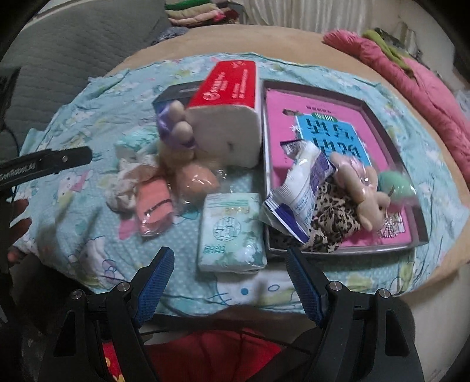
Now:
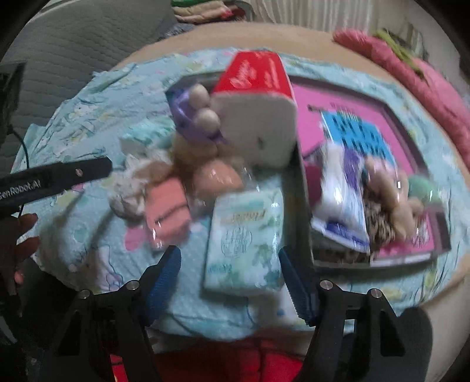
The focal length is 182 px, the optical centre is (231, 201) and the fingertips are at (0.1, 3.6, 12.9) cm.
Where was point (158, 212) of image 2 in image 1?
[147, 206]
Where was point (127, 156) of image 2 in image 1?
[121, 160]
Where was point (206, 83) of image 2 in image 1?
[187, 94]
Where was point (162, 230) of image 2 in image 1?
[150, 220]
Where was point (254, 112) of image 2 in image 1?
[222, 122]
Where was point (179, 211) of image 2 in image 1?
[163, 205]
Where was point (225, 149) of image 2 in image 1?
[201, 153]
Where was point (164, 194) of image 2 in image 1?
[151, 191]
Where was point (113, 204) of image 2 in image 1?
[108, 201]
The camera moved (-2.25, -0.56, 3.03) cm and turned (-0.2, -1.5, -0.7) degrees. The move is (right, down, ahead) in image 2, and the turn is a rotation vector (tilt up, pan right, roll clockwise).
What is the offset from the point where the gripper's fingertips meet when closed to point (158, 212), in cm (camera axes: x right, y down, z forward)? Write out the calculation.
Match in image 1: (147, 206)
Lens distortion: small
Corrected for the turn = (147, 206) rotated by (0.2, 1.5, 0.7) degrees = (153, 204)
Shift in y = 204 - 212 = -8 px, too small to triangulate
Depth: about 14.7 cm
Right of the camera: about -6.3 cm
Down from the camera: about 0.9 cm
Offset = (right, down, depth) - fingertips = (-6.3, 0.9, 14.7) - (0.1, 3.6, 12.9) = (-6.4, -2.7, 1.8) cm
Between the fingers? no
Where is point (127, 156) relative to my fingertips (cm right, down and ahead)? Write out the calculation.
Match in image 1: (121, 160)
Lens distortion: too large to triangulate
Depth: about 18.5 cm
Right of the camera: about -12.3 cm
Down from the camera: about -5.3 cm
Offset = (right, down, depth) - fingertips = (-12.3, -5.3, 18.5) - (0.1, 3.6, 12.9) = (-12.4, -8.9, 5.6) cm
Between the fingers? no
